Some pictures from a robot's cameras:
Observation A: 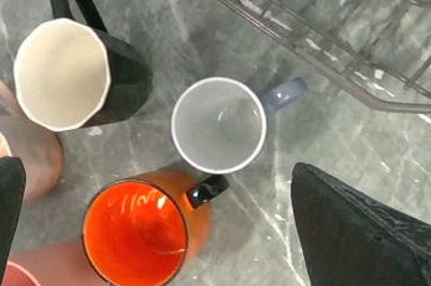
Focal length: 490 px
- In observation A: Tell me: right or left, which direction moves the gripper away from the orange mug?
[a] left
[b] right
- b
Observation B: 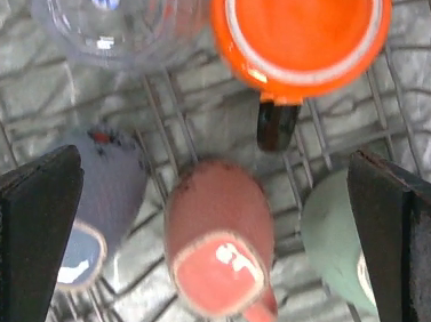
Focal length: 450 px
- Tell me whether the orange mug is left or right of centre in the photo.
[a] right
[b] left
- a
